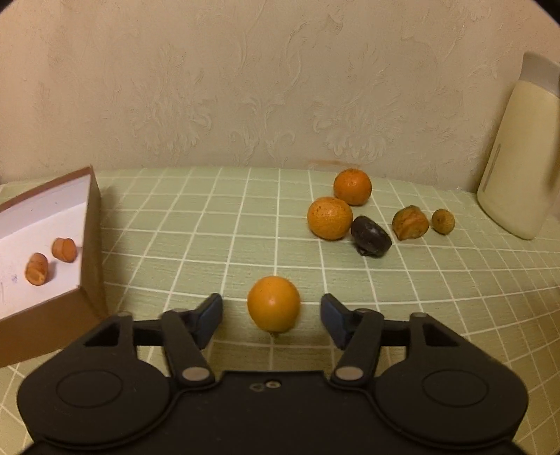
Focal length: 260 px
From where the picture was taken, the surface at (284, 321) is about 0.15 m away.
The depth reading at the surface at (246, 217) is 0.25 m.
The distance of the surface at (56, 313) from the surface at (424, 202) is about 0.39 m.
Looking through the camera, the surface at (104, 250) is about 0.21 m away.
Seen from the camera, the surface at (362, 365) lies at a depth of 0.06 m.
